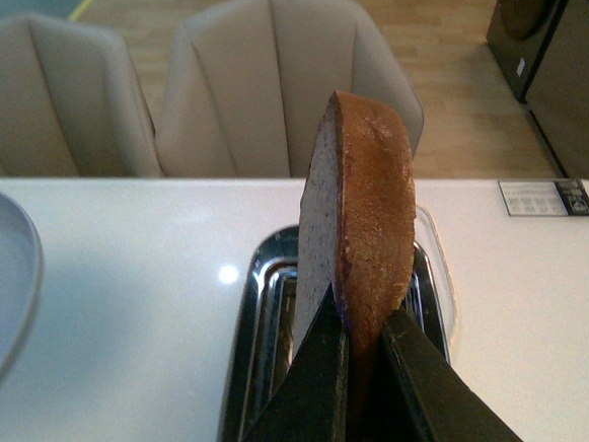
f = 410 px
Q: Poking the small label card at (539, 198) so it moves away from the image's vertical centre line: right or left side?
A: left
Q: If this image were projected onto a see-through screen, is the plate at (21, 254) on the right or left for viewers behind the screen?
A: right
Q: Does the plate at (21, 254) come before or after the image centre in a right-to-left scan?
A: after
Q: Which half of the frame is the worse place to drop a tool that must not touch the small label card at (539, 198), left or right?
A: right
